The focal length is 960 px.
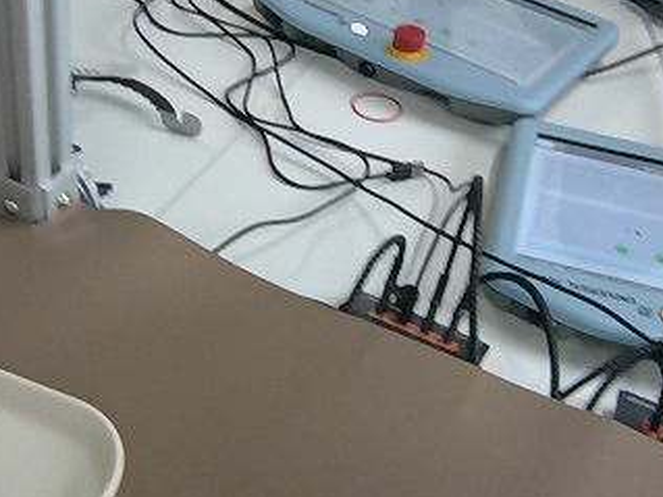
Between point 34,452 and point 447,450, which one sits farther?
point 447,450

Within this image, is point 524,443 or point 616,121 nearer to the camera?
point 524,443

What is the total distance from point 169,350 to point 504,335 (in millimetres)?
260

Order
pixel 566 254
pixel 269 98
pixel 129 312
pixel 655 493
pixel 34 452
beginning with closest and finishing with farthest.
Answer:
pixel 34 452
pixel 655 493
pixel 129 312
pixel 566 254
pixel 269 98

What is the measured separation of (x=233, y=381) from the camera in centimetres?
44.3

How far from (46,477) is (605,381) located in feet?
0.93

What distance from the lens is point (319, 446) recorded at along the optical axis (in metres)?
0.42

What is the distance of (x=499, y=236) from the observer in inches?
26.22

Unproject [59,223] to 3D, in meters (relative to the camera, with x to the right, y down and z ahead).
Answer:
(-0.140, -0.013, 0.500)

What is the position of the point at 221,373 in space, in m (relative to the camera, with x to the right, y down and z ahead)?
(-0.051, 0.057, 0.446)

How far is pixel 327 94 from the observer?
822mm

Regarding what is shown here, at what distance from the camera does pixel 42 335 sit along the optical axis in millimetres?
448

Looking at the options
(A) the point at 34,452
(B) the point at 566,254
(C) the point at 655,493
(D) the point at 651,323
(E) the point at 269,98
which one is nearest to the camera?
(A) the point at 34,452

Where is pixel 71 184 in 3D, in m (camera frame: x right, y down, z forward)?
(-0.135, -0.034, 0.502)

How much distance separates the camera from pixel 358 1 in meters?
0.89

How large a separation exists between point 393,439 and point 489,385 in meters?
0.06

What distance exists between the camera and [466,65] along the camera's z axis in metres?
0.83

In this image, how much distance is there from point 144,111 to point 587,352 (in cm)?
39.0

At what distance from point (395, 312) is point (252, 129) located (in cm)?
24.1

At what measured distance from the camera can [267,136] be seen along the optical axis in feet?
2.50

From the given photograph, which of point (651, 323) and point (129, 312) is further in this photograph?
point (651, 323)

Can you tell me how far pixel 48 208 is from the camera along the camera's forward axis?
49.3 centimetres

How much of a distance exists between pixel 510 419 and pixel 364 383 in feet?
0.23
